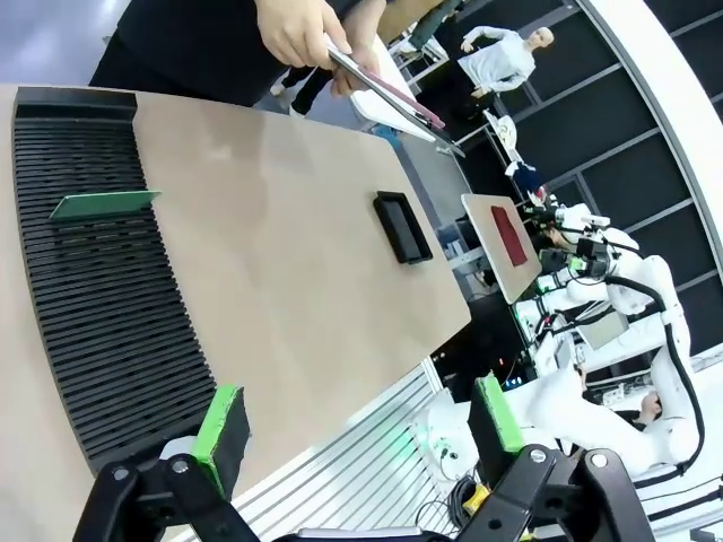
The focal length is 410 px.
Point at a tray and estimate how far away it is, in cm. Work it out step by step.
Position in the image: (403, 228)
Endpoints: (385, 192), (417, 262)
Size in the image = √((417 − 385)² + (262 − 192)²) = 77 px
Real size ≈ 18.5 cm
Depth = focal length × real size / size in the image = 410 × 18.5 / 77 = 98.5 cm
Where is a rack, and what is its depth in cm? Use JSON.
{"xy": [112, 329], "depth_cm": 37.0}
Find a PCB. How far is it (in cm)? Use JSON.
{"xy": [105, 206], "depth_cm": 37.9}
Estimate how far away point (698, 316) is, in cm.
353.8
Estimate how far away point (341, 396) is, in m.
0.628
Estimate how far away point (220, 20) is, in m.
0.556
